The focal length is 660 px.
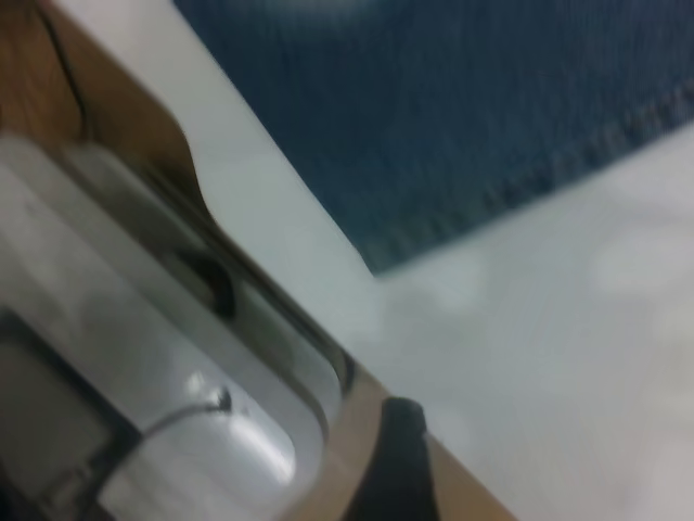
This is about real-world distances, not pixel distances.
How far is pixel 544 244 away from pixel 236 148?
0.536 ft

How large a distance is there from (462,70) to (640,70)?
8.3cm

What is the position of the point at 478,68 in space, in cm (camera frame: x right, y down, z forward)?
(6.8, -9.7, 32.5)

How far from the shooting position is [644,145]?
32.1 cm

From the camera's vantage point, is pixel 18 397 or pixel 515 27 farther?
pixel 18 397

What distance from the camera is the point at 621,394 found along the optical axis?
1.089 feet

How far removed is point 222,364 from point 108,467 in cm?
14.3

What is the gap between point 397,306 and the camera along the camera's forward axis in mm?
340

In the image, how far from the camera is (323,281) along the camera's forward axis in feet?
1.12

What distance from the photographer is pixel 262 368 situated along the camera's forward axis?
0.57m

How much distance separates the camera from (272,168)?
13.42 inches

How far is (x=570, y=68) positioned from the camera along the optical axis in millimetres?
321

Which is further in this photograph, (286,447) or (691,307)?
(286,447)

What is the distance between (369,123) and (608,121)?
11.6 centimetres

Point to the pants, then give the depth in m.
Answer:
[454, 118], 0.329 m

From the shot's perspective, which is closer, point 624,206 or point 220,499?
point 624,206

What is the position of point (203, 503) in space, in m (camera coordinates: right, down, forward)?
(-0.122, 0.211, 0.592)

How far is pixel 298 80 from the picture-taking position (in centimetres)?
33.5
